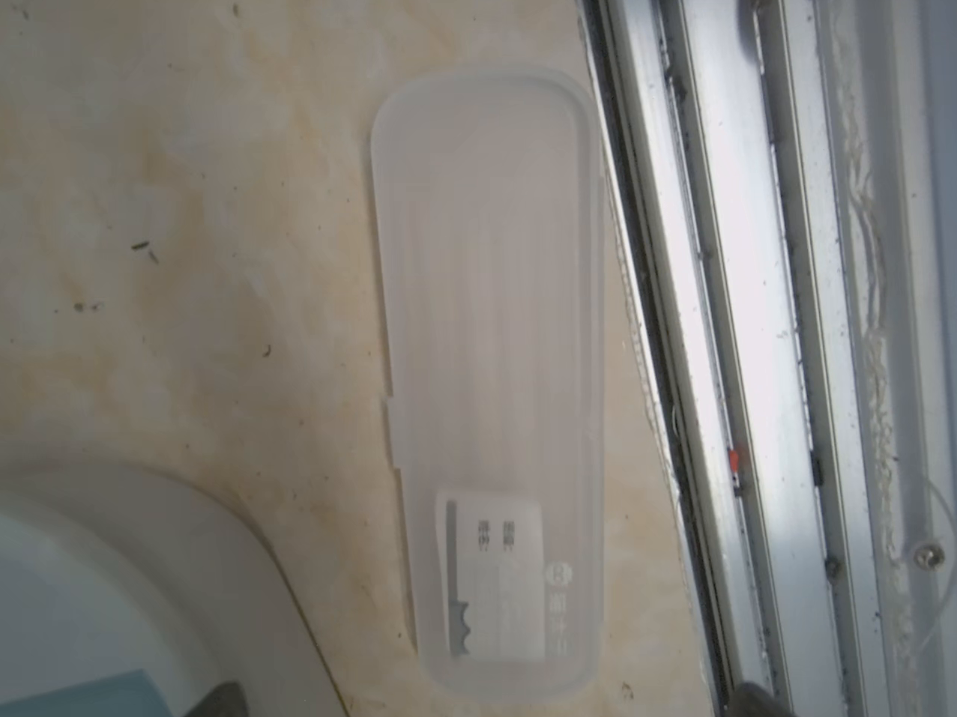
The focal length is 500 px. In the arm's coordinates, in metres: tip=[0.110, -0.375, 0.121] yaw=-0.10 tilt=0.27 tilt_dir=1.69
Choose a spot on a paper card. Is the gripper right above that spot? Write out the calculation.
Paper card: at (494, 575)
Spot straight below the gripper: (482, 490)
Error right in the picture ≈ 0.005 m
Error up in the picture ≈ -0.031 m
Picture right, in the arm's axes = (cos(yaw), sin(yaw)) = (cos(-0.10), sin(-0.10)) = (0.995, -0.100)
Picture up, in the arm's axes = (-sin(yaw), cos(yaw)) = (0.100, 0.995)
Move = error right × picture right + error up × picture up = 0.005 × (0.995, -0.100) + (-0.031) × (0.100, 0.995) = (0.002, -0.031) m
New position = tip + move = (0.110, -0.375) + (0.002, -0.031) = (0.112, -0.406) m
Distance to move = √(0.002² + (-0.031)²) = 0.031 m
Lined up (within 0.02 m)? 0.031 ≥ 0.02, so no
